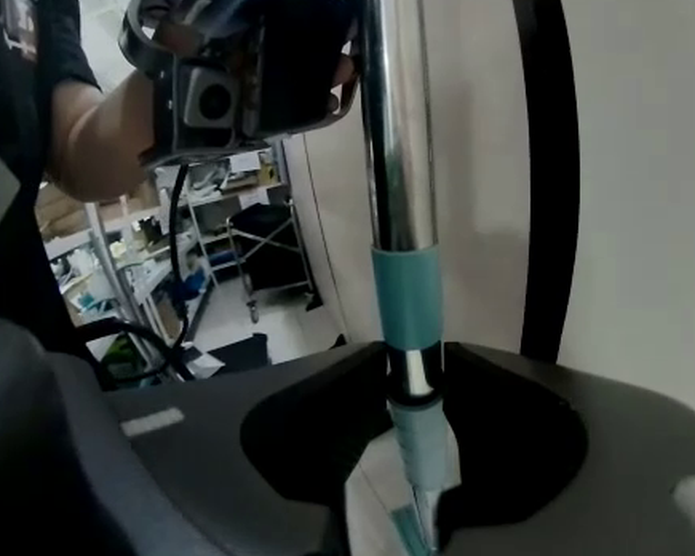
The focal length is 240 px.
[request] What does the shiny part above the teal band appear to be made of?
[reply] It appears to be made of polished metal.
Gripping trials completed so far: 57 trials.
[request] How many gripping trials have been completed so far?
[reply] A total of 57 trials have been completed so far.
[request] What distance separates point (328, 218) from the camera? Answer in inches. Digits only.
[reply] 29.7
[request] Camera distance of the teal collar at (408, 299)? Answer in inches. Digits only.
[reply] 3.4
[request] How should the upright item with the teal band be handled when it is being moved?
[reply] Grip firmly and keep it steady.
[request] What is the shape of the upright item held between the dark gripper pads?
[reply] It has a long, cylindrical shape.
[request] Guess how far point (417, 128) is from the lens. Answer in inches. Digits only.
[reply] 2.6
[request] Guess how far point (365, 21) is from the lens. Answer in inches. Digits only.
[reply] 2.1
